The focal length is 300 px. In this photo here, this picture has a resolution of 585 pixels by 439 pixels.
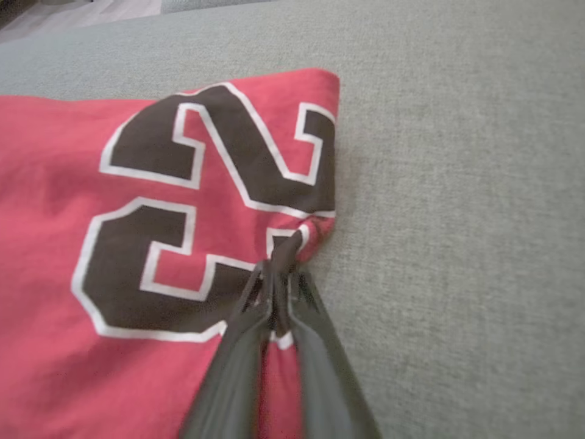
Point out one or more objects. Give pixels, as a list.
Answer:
- dark numeral (148, 262)

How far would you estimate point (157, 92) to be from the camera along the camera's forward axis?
20.6cm

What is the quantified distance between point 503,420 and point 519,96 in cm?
16.7

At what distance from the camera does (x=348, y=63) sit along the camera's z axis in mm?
209

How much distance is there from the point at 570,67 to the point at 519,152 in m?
0.099

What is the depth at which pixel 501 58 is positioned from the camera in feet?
0.654

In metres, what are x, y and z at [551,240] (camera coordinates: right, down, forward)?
(0.101, 0.008, 0.119)

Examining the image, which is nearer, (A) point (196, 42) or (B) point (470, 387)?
(B) point (470, 387)

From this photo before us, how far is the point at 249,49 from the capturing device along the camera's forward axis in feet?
0.772

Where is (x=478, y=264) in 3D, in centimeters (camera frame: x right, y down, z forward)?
(7.0, 1.7, 11.5)

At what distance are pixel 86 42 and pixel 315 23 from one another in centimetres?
22.0

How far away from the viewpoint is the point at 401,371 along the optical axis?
0.096m

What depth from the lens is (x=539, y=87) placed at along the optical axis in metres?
0.178

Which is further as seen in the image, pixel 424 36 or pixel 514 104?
pixel 424 36

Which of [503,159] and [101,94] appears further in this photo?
[101,94]

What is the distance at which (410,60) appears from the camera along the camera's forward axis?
0.205m

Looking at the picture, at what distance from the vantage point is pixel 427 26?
0.759 feet

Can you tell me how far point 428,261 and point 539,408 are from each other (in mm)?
56
